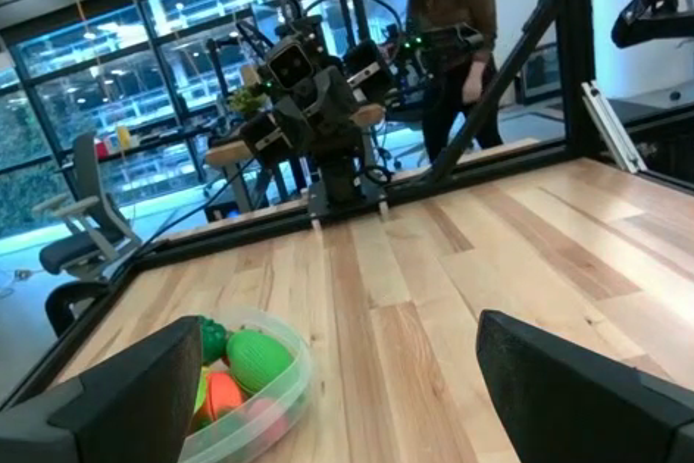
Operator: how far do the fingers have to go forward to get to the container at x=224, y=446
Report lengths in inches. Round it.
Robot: 6 in.
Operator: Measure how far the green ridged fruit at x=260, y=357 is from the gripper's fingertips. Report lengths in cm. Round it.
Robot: 27 cm.
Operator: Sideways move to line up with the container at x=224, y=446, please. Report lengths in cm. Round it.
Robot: Left: 5 cm.
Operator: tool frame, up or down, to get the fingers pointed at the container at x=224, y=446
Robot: Down.
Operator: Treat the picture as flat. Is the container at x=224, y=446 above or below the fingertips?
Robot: Below.
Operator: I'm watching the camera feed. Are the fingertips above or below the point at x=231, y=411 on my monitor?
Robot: Above.
